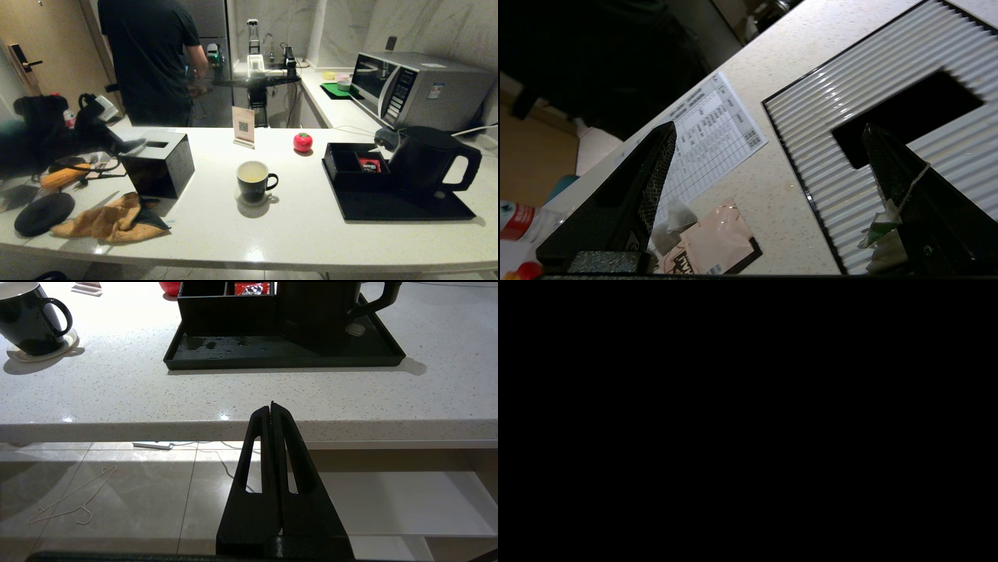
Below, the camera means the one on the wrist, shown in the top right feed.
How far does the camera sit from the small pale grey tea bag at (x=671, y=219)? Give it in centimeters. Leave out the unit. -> 35.1
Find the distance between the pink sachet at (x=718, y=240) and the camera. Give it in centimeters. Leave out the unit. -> 31.9
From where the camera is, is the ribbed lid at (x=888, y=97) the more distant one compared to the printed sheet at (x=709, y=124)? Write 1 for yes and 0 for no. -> 0
